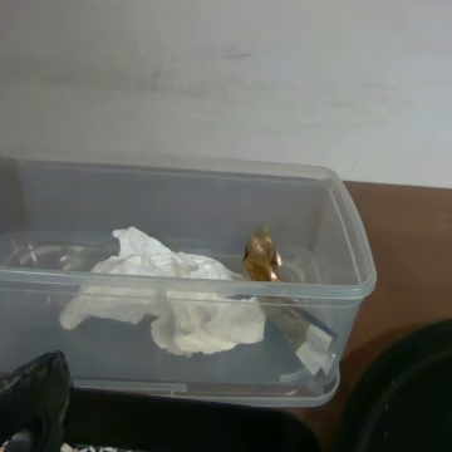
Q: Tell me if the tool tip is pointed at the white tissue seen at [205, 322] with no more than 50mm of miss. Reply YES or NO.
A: NO
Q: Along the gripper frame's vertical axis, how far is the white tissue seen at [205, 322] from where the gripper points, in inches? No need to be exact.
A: down 5in
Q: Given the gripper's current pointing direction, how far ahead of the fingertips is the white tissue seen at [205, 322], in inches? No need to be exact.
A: about 6in
